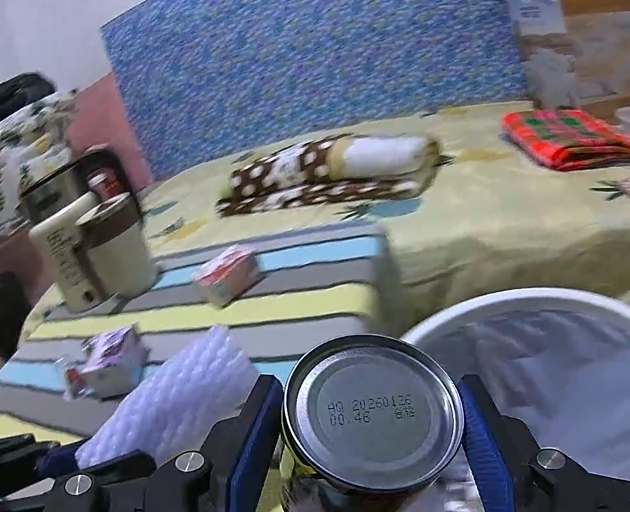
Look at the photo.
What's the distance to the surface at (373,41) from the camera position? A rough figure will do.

Around 129cm

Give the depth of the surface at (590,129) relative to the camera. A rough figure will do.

Around 74cm

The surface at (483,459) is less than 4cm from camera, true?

No

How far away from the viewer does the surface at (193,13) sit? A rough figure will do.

Around 131cm

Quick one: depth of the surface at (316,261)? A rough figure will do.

Around 46cm

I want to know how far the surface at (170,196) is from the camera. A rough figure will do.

Around 133cm

